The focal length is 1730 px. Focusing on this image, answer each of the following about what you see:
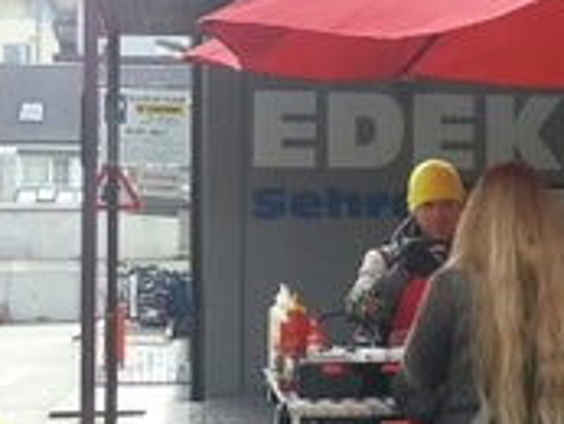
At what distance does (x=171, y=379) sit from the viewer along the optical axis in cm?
2154

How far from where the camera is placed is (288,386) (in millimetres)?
4864

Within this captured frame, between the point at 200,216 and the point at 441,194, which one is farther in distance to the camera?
the point at 200,216

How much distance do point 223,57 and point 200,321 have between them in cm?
1157

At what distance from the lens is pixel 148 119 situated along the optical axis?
16854 mm

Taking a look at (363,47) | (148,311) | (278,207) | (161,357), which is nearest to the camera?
(363,47)

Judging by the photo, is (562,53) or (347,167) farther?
(347,167)

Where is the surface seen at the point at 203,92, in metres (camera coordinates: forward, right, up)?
(17.15, -0.76, 1.17)

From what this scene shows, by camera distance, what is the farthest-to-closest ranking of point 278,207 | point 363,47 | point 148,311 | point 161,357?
point 148,311
point 161,357
point 278,207
point 363,47

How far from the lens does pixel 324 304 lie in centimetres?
1690

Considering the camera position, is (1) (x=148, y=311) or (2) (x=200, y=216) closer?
(2) (x=200, y=216)

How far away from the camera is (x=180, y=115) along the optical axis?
17045 millimetres

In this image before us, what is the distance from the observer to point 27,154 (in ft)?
221

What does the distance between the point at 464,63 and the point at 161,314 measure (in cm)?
3767

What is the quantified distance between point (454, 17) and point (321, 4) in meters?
0.52

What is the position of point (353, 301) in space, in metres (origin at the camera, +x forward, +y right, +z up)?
(5.48, 0.23, -0.28)

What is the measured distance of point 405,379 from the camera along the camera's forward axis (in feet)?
13.5

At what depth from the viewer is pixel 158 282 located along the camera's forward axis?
1802 inches

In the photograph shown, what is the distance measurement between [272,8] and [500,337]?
3.24 ft

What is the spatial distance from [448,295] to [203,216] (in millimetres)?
13011

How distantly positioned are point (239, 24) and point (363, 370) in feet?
3.26

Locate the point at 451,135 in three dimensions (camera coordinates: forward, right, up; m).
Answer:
(17.00, 1.68, 0.76)

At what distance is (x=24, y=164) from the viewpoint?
2676 inches
